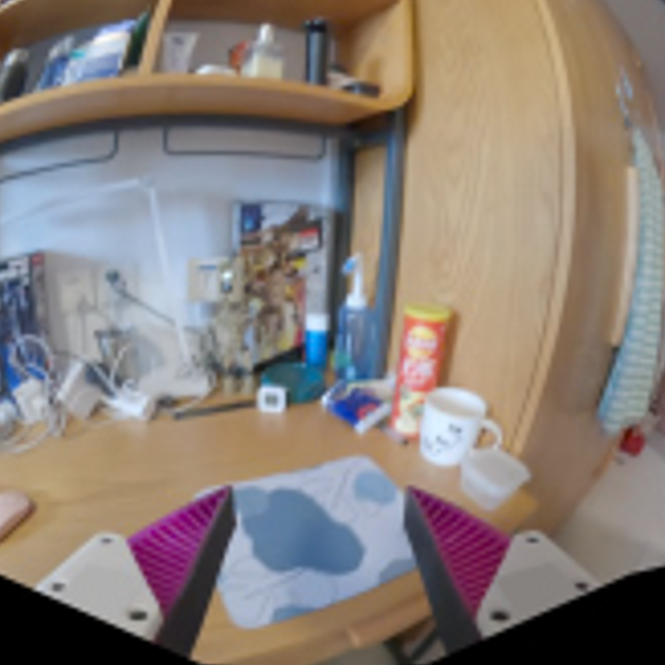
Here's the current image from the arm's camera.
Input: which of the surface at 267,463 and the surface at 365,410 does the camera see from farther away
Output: the surface at 365,410
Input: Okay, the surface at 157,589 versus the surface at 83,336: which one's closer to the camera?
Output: the surface at 157,589
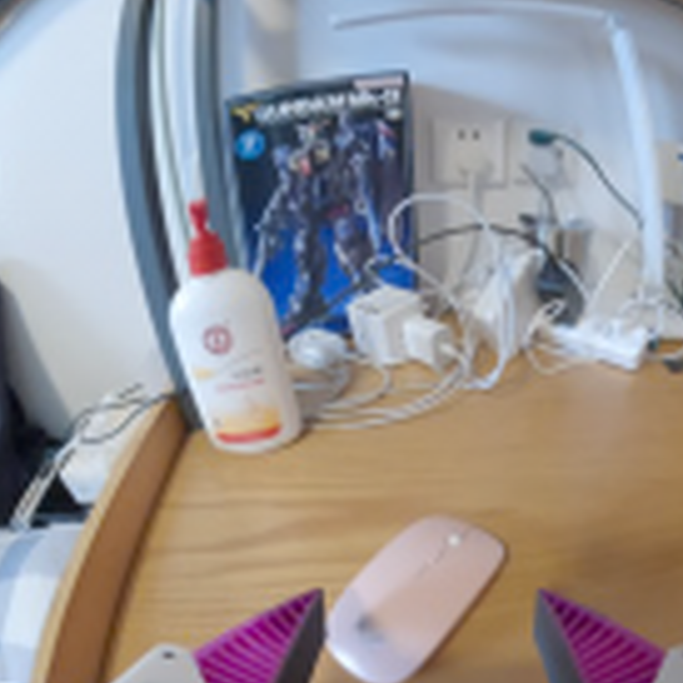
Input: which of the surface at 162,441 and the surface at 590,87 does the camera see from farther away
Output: the surface at 590,87
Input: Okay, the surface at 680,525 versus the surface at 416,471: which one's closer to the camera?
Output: the surface at 680,525
